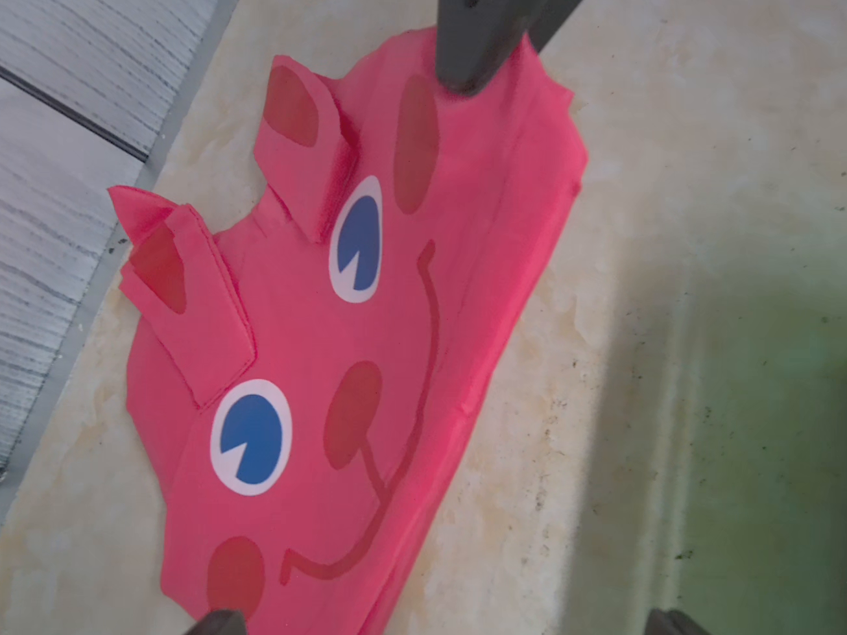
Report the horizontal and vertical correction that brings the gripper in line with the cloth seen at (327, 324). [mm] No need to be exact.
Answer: 44mm to the left, then 18mm up
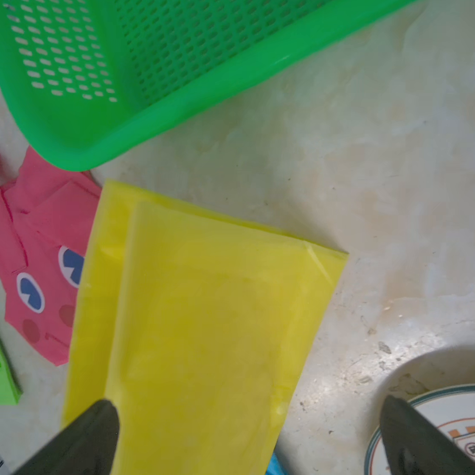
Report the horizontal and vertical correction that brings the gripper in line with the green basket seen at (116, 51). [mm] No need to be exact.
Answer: 128mm to the left, then 115mm up
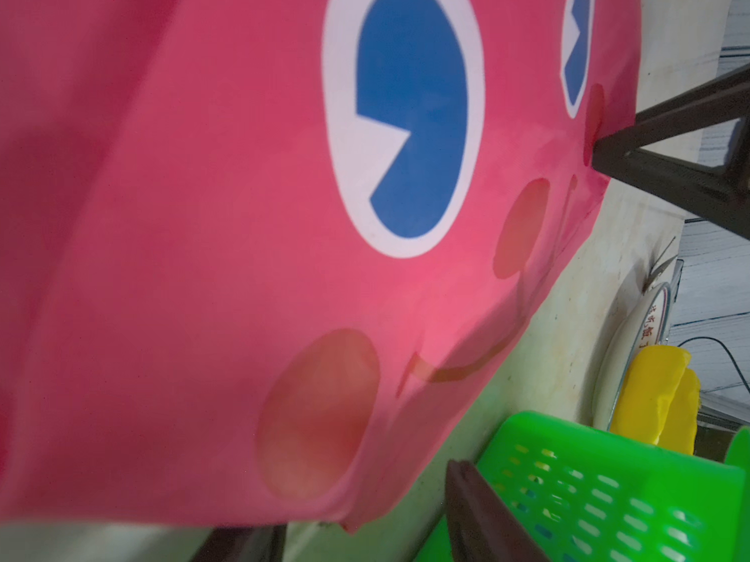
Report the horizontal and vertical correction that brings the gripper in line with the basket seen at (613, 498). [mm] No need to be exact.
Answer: 104mm to the right, then 48mm down
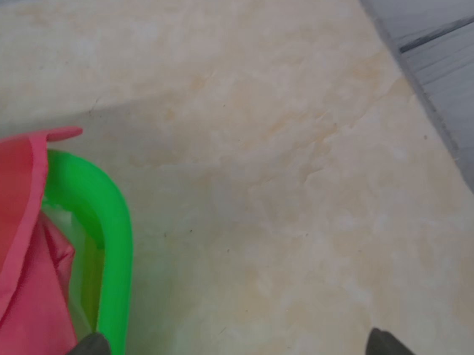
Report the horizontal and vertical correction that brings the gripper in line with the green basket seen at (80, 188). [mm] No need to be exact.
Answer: 96mm to the left, then 5mm up
